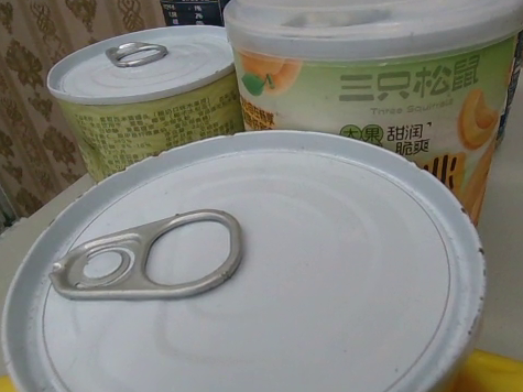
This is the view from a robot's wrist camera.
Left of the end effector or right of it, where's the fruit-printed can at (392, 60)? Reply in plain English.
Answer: Compared with the jaws, the fruit-printed can at (392, 60) is off to the right.
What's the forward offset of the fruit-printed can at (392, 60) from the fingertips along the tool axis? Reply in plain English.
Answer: For the fingertips to be even with the fruit-printed can at (392, 60), the arm must advance 0.018m.
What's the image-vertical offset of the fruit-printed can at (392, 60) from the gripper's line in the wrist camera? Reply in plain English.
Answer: On the wrist cam picture, the fruit-printed can at (392, 60) is away from where the fingers aim, vertically, by 0.063m up.
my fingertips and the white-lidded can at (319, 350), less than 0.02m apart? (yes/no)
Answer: no
